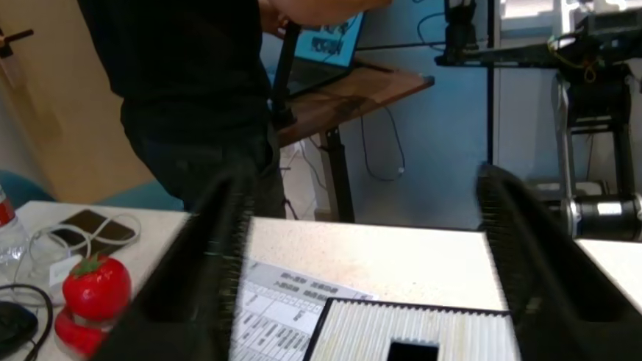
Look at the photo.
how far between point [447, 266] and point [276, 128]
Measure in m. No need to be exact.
Just about 0.66 m.
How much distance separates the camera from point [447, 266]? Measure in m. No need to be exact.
Approximately 0.57 m.
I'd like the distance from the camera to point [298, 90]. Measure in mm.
Somewhere near 1332 mm.
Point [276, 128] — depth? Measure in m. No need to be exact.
The camera is 1.14 m from point [276, 128].
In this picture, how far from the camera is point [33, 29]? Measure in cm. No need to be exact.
That's 199 cm.
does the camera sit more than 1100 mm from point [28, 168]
yes
